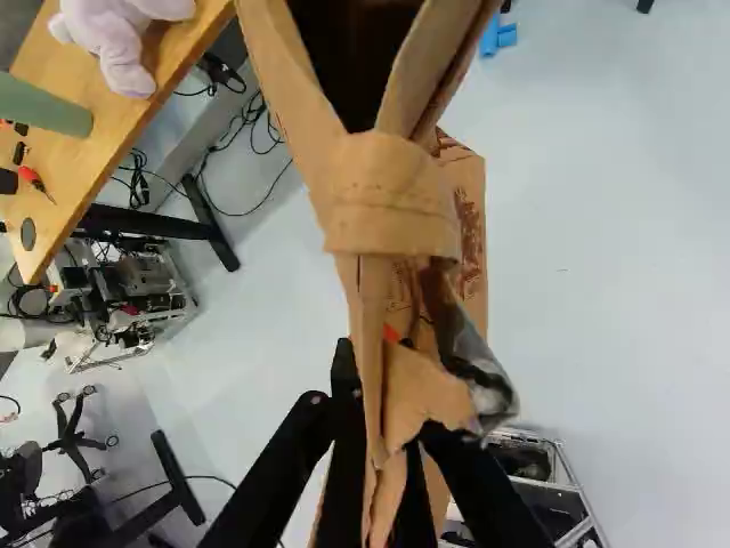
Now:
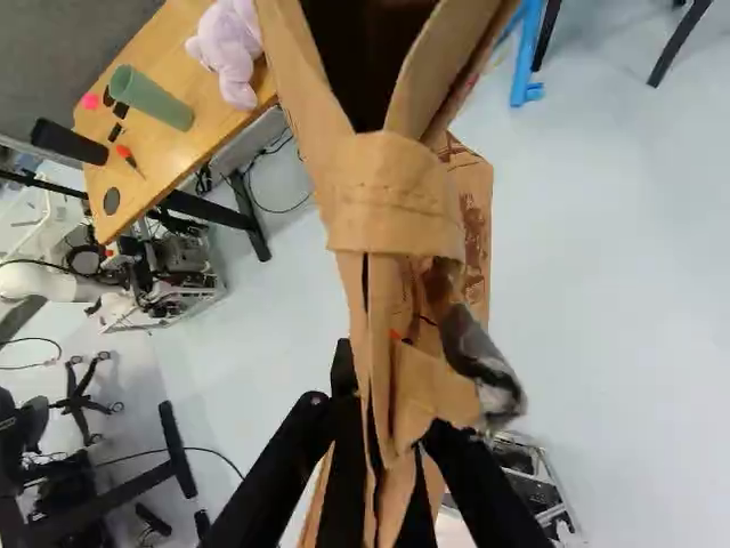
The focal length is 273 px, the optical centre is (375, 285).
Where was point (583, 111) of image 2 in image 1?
[565, 51]
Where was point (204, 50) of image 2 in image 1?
[73, 31]
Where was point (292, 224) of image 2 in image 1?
[257, 226]
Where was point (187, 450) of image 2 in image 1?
[189, 479]
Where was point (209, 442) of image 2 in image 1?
[209, 468]
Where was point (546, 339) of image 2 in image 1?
[551, 320]
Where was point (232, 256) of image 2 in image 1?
[198, 270]
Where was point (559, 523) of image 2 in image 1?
[586, 543]
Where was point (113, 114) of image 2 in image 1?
[15, 132]
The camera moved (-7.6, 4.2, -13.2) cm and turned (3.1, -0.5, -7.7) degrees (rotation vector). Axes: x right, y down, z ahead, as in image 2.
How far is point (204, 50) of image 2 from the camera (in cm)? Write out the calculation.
In image 1: (73, 31)
Lens distortion: too large to triangulate
Depth by eye ≈ 59.2 cm
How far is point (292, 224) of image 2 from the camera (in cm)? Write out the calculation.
In image 1: (257, 226)
Lens distortion: small
Corrected for the turn = (257, 226) rotated by (-3.1, 0.5, 7.7) degrees = (269, 227)
Shift in x = 269 − 292 = -23 px
Pixels from centre = 269 − 375 = -106 px
Depth = (focal length × move right − pixels from centre × move ahead) / shift = (273 × (-7.6) − (-106) × (-13.2)) / (-23) = (-2074.8 − 1399.2) / (-23) = -3474 / (-23) = 151.0 cm
